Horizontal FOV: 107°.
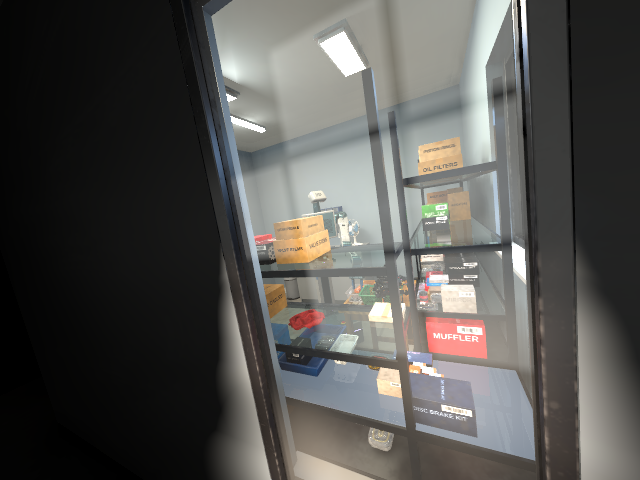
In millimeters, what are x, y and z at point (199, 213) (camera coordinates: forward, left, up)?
(796, 401, 88)

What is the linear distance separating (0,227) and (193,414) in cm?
209.0

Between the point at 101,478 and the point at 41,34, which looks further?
the point at 101,478

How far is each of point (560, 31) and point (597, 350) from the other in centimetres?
53.0

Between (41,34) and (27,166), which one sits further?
(27,166)

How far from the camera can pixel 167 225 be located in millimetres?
883

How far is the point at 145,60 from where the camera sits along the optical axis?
77.6 cm

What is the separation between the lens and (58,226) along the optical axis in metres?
1.30

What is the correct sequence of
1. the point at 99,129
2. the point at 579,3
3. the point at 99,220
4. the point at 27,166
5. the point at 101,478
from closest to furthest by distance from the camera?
1. the point at 579,3
2. the point at 99,129
3. the point at 99,220
4. the point at 27,166
5. the point at 101,478

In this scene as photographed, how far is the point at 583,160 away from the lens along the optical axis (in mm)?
384

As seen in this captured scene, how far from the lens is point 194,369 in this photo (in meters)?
0.98

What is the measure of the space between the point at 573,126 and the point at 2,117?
2.48 meters

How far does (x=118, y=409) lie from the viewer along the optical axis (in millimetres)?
1402

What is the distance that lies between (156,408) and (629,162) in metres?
1.80

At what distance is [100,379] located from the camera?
4.719ft

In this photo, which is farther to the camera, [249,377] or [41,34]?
[41,34]

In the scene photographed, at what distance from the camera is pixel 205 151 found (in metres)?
0.73

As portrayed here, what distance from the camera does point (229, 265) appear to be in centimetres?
77.9

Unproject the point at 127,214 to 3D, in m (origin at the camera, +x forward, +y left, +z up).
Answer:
(0.985, 0.794, 0.105)

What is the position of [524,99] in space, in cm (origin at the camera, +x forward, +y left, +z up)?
(41.8, -35.8, 24.6)

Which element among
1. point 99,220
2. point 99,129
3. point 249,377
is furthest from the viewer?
point 99,220

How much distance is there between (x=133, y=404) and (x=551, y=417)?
69.72 inches

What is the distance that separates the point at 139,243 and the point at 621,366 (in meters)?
1.40
